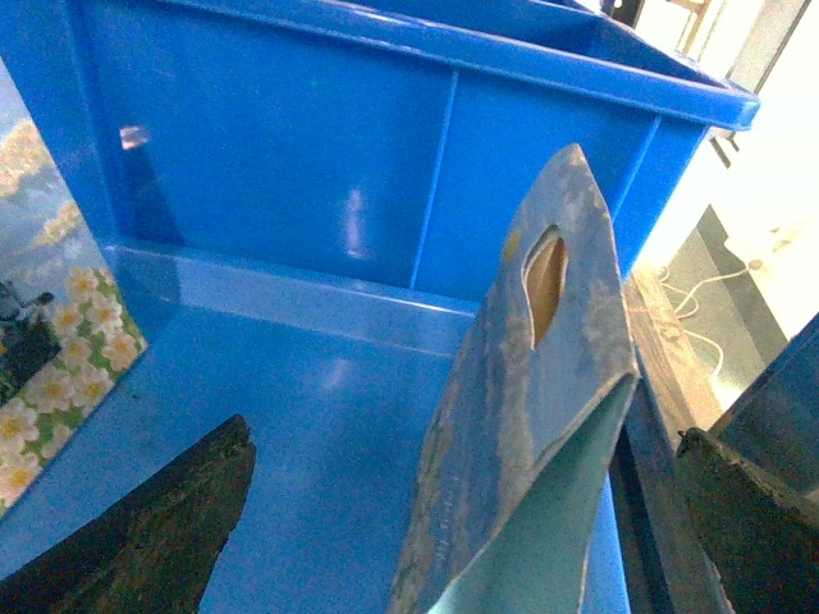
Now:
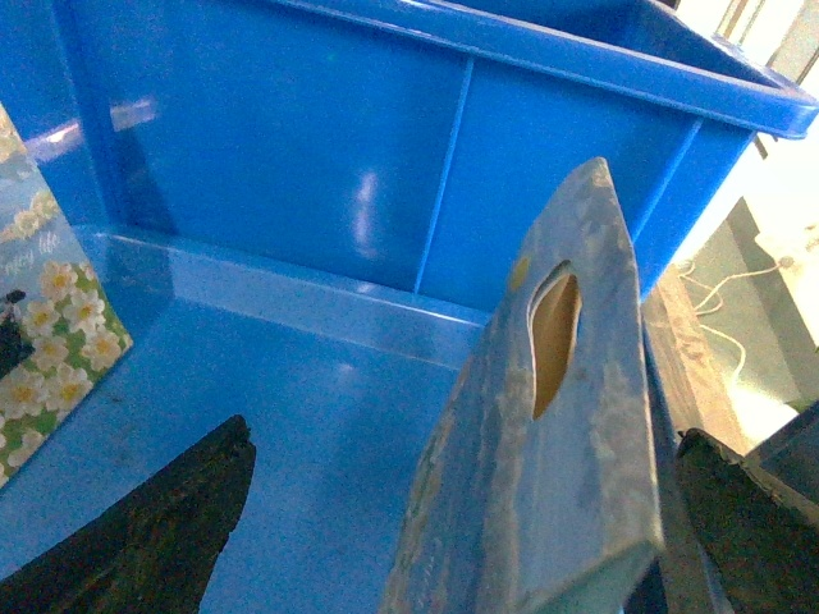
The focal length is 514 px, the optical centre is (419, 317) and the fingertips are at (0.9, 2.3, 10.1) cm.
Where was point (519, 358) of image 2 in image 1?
[517, 311]
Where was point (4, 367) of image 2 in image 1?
[36, 365]
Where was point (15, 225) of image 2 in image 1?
[45, 232]
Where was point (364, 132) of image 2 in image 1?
[356, 141]
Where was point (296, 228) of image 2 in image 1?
[294, 233]
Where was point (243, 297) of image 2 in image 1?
[246, 300]
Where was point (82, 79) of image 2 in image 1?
[96, 103]
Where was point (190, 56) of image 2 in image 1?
[192, 76]
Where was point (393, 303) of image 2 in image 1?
[390, 299]
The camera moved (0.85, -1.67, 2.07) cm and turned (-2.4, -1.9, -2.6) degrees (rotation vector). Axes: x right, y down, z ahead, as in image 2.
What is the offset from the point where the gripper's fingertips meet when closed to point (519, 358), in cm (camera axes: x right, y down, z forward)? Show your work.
Match in image 1: (517, 311)
Lens distortion: small
Corrected for the turn = (517, 311) rotated by (2.4, 1.9, 2.6) degrees = (536, 294)
Disparity in y = 294 - 358 = -64 px
Pixels from centre = 294 - 317 = -23 px
Depth = (focal length × move down - pixels from centre × move ahead) / disparity = (514 × (-1.67) - (-23) × 2.07) / (-64) = (-858.38 - (-47.61)) / (-64) = -810.77 / (-64) = 12.7 cm
Right of the camera = (x - centre x) × depth / focal length = (519 - 419) × 12.7 / 514 = 2.5 cm
Down from the camera = (y - centre y) × depth / focal length = (358 - 317) × 12.7 / 514 = 1.0 cm
From the fingertips = (right, down, depth) - fingertips = (2.5, 1.0, 12.7) - (0.9, 2.3, 10.1) = (1.6, -1.3, 2.6) cm
Between the fingers? no
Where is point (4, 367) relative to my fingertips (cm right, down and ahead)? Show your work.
Match in image 1: (36, 365)
Lens distortion: small
Corrected for the turn = (36, 365) rotated by (2.4, 1.9, 2.6) degrees = (61, 326)
Disparity in x = 61 - 4 = 57 px
Pixels from centre = 61 - 419 = -358 px
Depth = (focal length × move right - pixels from centre × move ahead) / disparity = (514 × 0.85 - (-358) × 2.07) / 57 = (436.9 - (-741.06)) / 57 = 1177.96 / 57 = 20.7 cm
Right of the camera ≈ -16.9 cm
Down from the camera ≈ 2.1 cm
From the fingertips = (right, down, depth) - fingertips = (-16.9, 2.1, 20.7) - (0.9, 2.3, 10.1) = (-17.8, -0.2, 10.6) cm
Between the fingers? no
